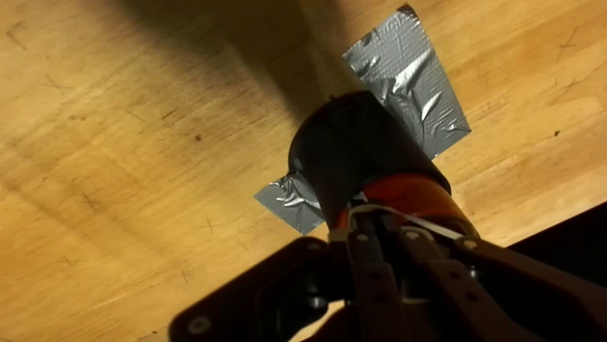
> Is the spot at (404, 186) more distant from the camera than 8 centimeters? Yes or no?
Yes
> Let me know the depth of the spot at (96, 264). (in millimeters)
~280 millimeters
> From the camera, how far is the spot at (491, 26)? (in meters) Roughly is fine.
~0.23 meters
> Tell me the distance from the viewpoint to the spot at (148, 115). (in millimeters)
~212 millimeters
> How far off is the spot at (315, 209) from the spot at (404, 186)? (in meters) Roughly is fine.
~0.12 meters
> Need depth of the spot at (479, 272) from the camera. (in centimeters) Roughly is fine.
~11 centimeters
